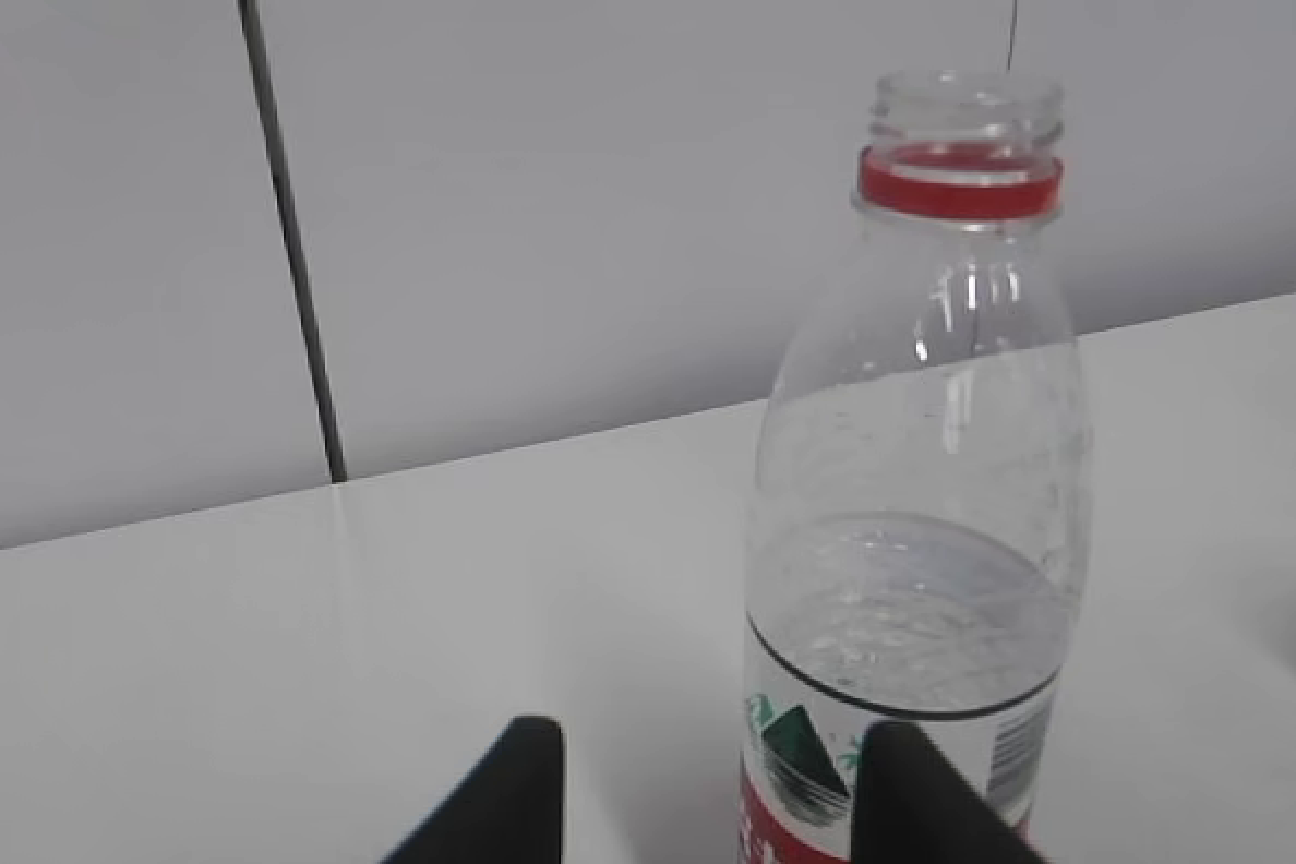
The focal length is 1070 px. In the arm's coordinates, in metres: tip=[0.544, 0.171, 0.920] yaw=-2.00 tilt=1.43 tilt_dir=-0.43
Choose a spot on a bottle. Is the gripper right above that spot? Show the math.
Bottle: at (919, 529)
Spot straight below the gripper: below the image
Error right in the image: about 0.034 m
Error up in the image: about 0.063 m
Image right, in the arm's axes = (cos(yaw), sin(yaw)) = (cos(-2.00), sin(-2.00)) = (-0.416, -0.909)
Image up, in the arm's axes = (-sin(yaw), cos(yaw)) = (0.909, -0.416)
Move = error right * image right + error up * image up = 0.034 * (-0.416, -0.909) + 0.063 * (0.909, -0.416) = (0.043, -0.057) m
New position = tip + move = (0.544, 0.171) + (0.043, -0.057) = (0.587, 0.114) m
Distance to move = sqrt(0.043^2 + (-0.057)^2) = 0.071 m
Lined up (within 0.02 m)? 0.071 >= 0.02, so no
